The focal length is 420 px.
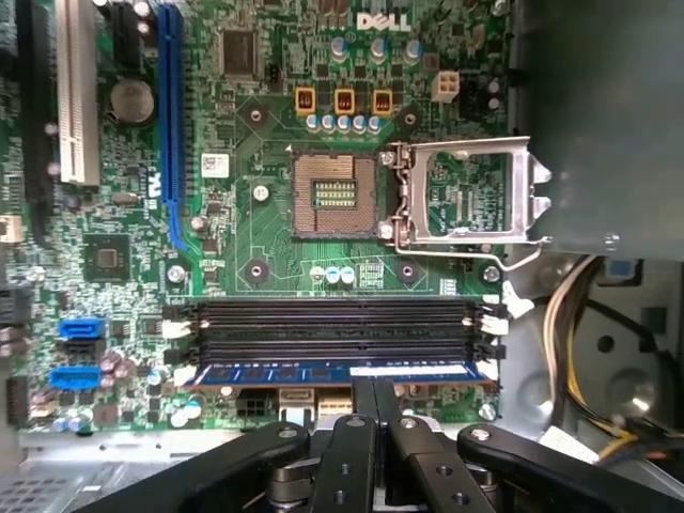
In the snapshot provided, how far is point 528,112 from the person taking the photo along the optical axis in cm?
20.9

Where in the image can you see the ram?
(352, 374)

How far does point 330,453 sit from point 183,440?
0.159 meters

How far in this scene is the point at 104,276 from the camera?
0.204 meters

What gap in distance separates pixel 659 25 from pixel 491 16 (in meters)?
0.095

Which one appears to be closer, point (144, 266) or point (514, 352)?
point (144, 266)

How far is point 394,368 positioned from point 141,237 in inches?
5.40

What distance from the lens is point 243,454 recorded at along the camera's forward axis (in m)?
0.096

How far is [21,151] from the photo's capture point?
0.195 metres

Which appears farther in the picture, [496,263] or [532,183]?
[496,263]

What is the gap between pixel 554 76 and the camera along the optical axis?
187 millimetres

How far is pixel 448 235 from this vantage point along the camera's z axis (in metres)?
0.198

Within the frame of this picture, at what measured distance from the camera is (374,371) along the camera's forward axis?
0.647 ft

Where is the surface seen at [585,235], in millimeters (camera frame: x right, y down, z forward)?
(94, -10, 164)

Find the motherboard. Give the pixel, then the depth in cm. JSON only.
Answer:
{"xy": [266, 235], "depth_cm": 20.8}

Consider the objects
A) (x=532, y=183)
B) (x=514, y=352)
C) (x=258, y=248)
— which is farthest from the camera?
(x=514, y=352)

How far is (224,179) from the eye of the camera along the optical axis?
8.06 inches

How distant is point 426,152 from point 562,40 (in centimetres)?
7.3

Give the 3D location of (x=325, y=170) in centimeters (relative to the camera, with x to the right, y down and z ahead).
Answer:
(-0.9, -4.4, 20.6)
